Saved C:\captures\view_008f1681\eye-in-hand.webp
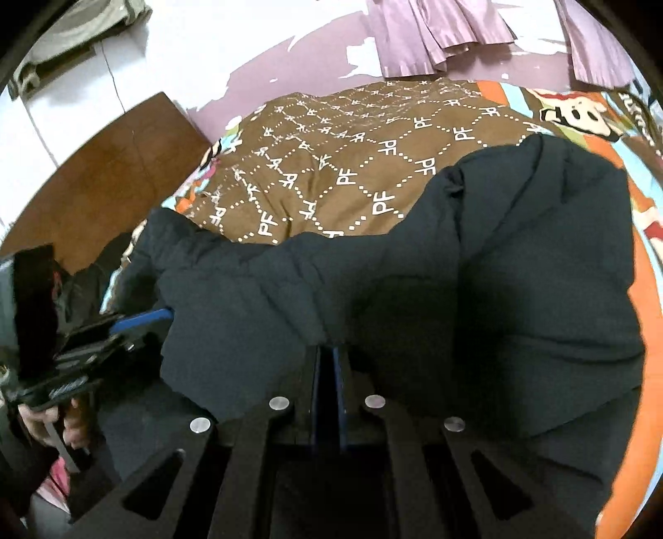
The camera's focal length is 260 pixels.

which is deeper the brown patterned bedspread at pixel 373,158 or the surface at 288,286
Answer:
the brown patterned bedspread at pixel 373,158
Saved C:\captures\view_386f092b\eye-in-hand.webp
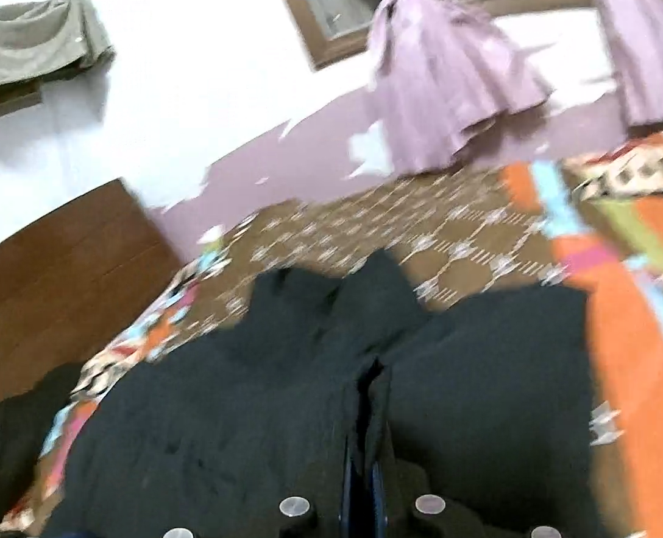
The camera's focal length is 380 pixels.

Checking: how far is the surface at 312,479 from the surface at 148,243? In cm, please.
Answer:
146.7 centimetres
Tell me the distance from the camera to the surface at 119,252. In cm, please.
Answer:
120.9 centimetres
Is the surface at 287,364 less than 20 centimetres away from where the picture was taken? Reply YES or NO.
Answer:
NO
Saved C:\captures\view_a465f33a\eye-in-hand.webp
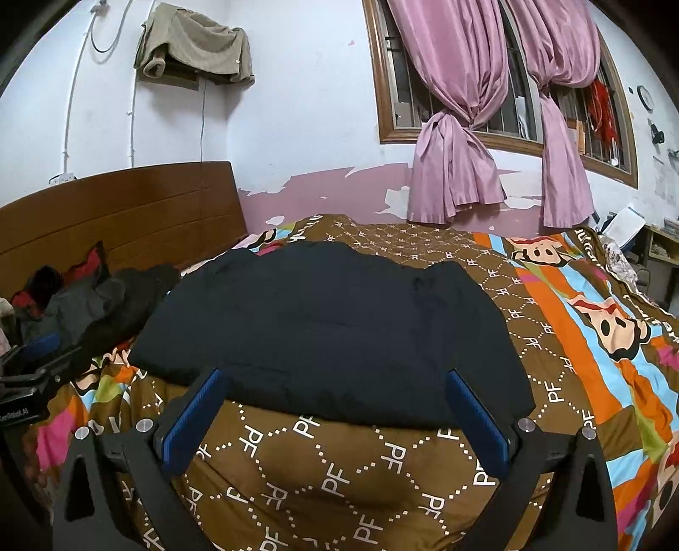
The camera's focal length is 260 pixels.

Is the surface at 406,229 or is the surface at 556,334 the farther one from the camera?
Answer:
the surface at 406,229
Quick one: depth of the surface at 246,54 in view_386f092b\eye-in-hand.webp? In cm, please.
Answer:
107.6 centimetres
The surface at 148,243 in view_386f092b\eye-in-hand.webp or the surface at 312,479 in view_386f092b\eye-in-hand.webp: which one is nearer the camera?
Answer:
the surface at 312,479 in view_386f092b\eye-in-hand.webp
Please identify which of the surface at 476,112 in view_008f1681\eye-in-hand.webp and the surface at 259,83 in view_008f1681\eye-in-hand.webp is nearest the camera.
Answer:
the surface at 476,112 in view_008f1681\eye-in-hand.webp
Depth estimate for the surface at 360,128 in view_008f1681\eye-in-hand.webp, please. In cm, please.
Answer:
37.8 centimetres
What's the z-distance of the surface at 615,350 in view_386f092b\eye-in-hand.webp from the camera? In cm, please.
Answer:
23.2 centimetres
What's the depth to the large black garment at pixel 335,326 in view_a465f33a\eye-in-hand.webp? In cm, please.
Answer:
27.6 centimetres
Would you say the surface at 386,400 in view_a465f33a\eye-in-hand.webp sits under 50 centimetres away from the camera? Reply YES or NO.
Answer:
YES
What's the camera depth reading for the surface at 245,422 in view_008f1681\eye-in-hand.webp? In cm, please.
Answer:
6.7 centimetres
